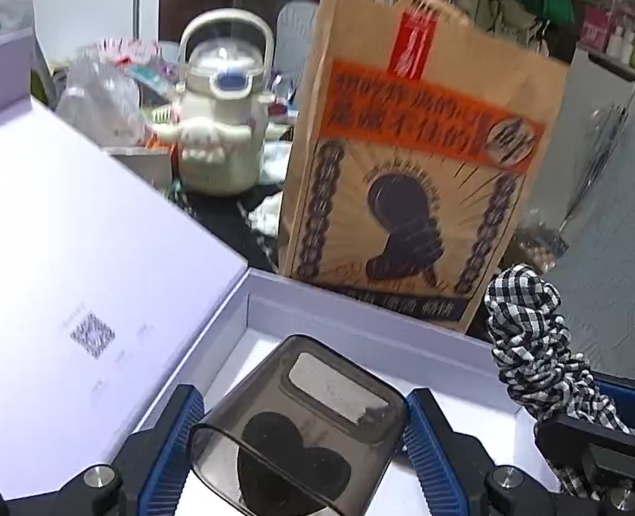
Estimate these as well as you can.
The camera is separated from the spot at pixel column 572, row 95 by 1345 mm.
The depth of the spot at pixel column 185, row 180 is 434 mm.
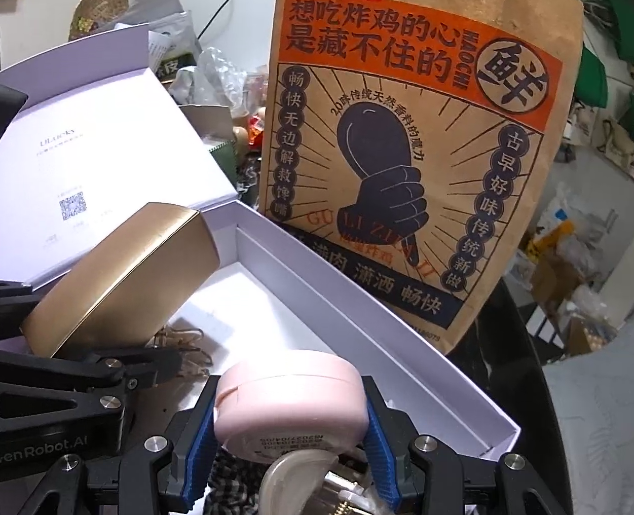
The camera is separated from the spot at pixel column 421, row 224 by 157 mm.
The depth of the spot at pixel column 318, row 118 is 158 mm.
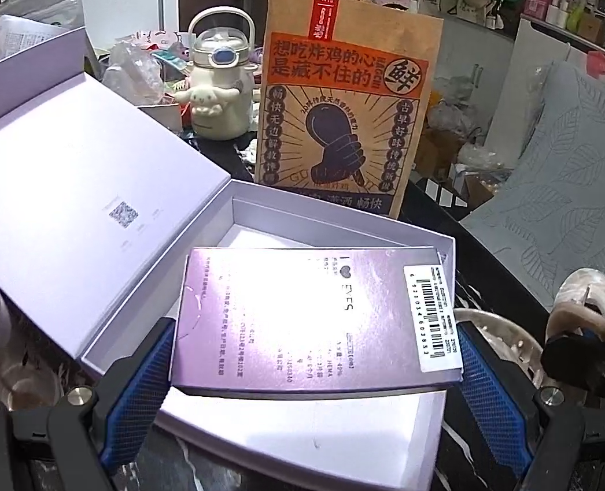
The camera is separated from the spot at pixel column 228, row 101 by 436 mm.
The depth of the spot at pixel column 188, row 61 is 654 mm.
